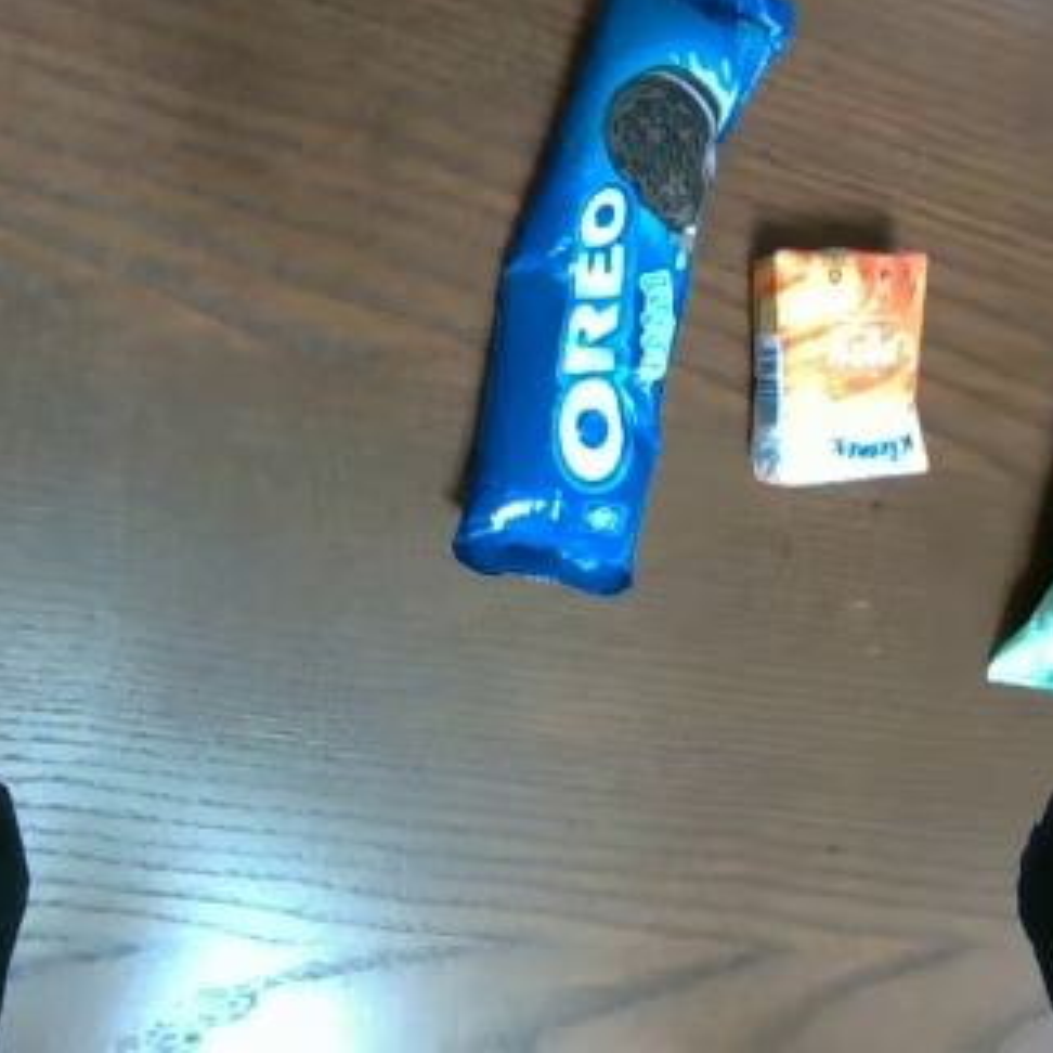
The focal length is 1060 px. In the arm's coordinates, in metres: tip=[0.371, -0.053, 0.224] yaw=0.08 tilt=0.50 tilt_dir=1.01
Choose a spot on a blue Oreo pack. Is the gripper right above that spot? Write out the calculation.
Blue Oreo pack: at (693, 34)
Going straight down, the gripper lands at: (274, 537)
Error right in the picture ~ 0.119 m
Error up in the picture ~ 0.150 m
Picture right, in the arm's axes = (cos(yaw), sin(yaw)) = (cos(0.08), sin(0.08)) = (0.997, 0.080)
Picture up, in the arm's axes = (-sin(yaw), cos(yaw)) = (-0.080, 0.997)
Move = error right * picture right + error up * picture up = 0.119 * (0.997, 0.080) + 0.150 * (-0.080, 0.997) = (0.107, 0.159) m
Goal = tip + move = (0.371, -0.053) + (0.107, 0.159) = (0.478, 0.106) m
Length of the move = sqrt(0.107**2 + 0.159**2) = 0.192 m
Lined up (within 0.02 m)? 0.192 >= 0.02, so no
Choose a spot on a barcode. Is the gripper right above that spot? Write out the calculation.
Barcode: at (765, 339)
Going straight down, the gripper lands at: (274, 537)
Error right in the picture ~ 0.151 m
Error up in the picture ~ 0.062 m
Picture right, in the arm's axes = (cos(yaw), sin(yaw)) = (cos(0.08), sin(0.08)) = (0.997, 0.080)
Picture up, in the arm's axes = (-sin(yaw), cos(yaw)) = (-0.080, 0.997)
Move = error right * picture right + error up * picture up = 0.151 * (0.997, 0.080) + 0.062 * (-0.080, 0.997) = (0.146, 0.074) m
Goal = tip + move = (0.371, -0.053) + (0.146, 0.074) = (0.517, 0.021) m
Length of the move = sqrt(0.146**2 + 0.074**2) = 0.164 m
Lined up (within 0.02 m)? 0.164 >= 0.02, so no
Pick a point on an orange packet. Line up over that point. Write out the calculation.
Orange packet: at (840, 300)
Going straight down, the gripper lands at: (274, 537)
Error right in the picture ~ 0.170 m
Error up in the picture ~ 0.074 m
Picture right, in the arm's axes = (cos(yaw), sin(yaw)) = (cos(0.08), sin(0.08)) = (0.997, 0.080)
Picture up, in the arm's axes = (-sin(yaw), cos(yaw)) = (-0.080, 0.997)
Move = error right * picture right + error up * picture up = 0.170 * (0.997, 0.080) + 0.074 * (-0.080, 0.997) = (0.164, 0.087) m
Goal = tip + move = (0.371, -0.053) + (0.164, 0.087) = (0.535, 0.034) m
Length of the move = sqrt(0.164**2 + 0.087**2) = 0.186 m
Lined up to begin with (within 0.02 m)? 0.186 >= 0.02, so no
